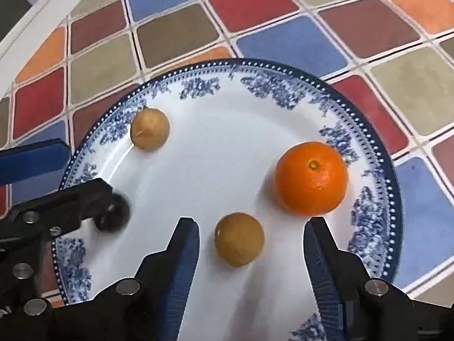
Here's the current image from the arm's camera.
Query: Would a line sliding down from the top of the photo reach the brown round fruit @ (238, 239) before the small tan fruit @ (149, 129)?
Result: no
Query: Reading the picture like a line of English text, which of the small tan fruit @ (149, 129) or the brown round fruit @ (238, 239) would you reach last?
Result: the brown round fruit
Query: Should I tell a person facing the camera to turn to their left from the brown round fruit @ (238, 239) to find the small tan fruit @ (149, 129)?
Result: no
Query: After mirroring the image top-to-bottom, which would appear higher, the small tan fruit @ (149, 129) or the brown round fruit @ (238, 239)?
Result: the brown round fruit
